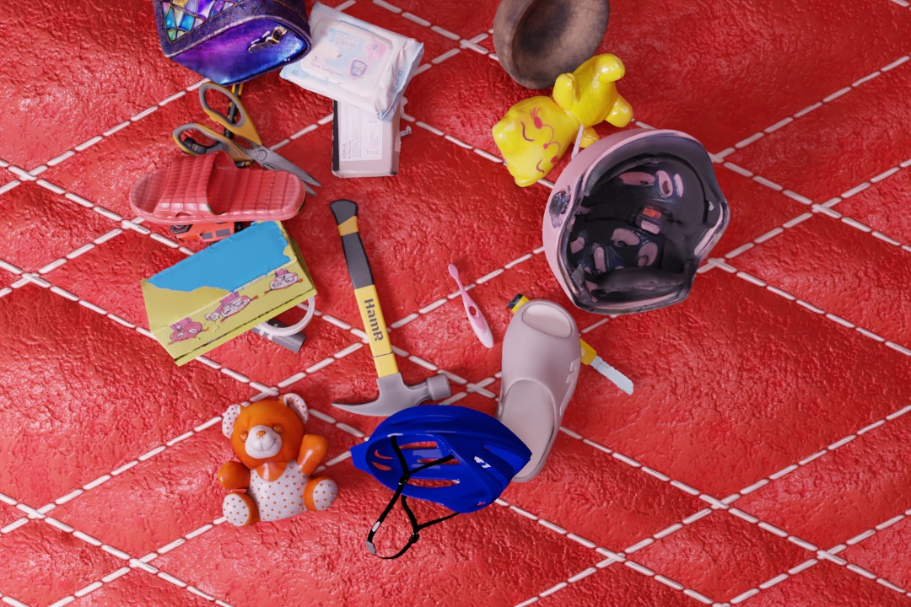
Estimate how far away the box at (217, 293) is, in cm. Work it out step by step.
Edges: (150, 331), (301, 254)
Physical span across the line of sight ≈ 23.3 cm
Apparent span = √((301 - 150)² + (331 - 254)²) = 169 px
Focal length ≈ 770 px
Depth = focal length × physical span / apparent span = 770 × 23.3 / 169 = 106.2 cm
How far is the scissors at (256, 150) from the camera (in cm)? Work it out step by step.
Edges: (172, 135), (320, 183)
Physical span across the line of sight ≈ 22.2 cm
Apparent span = √((320 - 172)² + (183 - 135)²) = 156 px
Depth = focal length × physical span / apparent span = 770 × 22.2 / 156 = 109.6 cm
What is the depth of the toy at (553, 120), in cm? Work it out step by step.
Edges: (498, 149), (625, 69)
Physical span across the line of sight ≈ 20.6 cm
Apparent span = √((625 - 498)² + (149 - 69)²) = 150 px
Depth = focal length × physical span / apparent span = 770 × 20.6 / 150 = 105.7 cm
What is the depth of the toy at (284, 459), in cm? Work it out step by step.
Edges: (260, 400), (283, 518)
Physical span across the line of sight ≈ 17.0 cm
Apparent span = √((283 - 260)² + (518 - 400)²) = 120 px
Depth = focal length × physical span / apparent span = 770 × 17.0 / 120 = 109.1 cm
